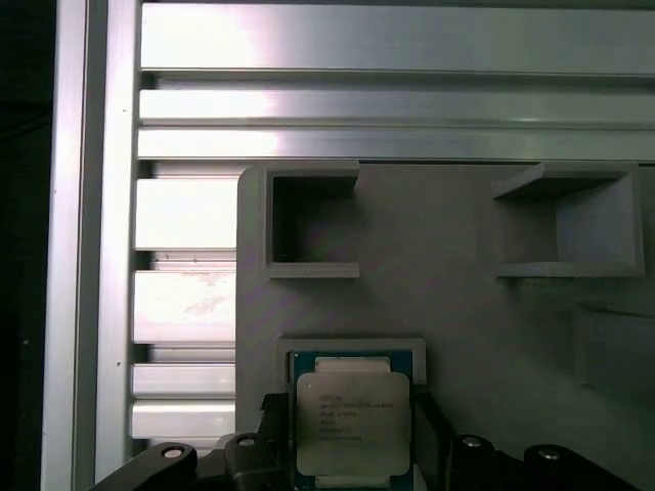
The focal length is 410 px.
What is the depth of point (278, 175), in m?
0.133
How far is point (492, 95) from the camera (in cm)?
18.2
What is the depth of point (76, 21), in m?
0.179
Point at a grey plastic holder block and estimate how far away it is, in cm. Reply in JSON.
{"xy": [569, 215], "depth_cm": 16.1}
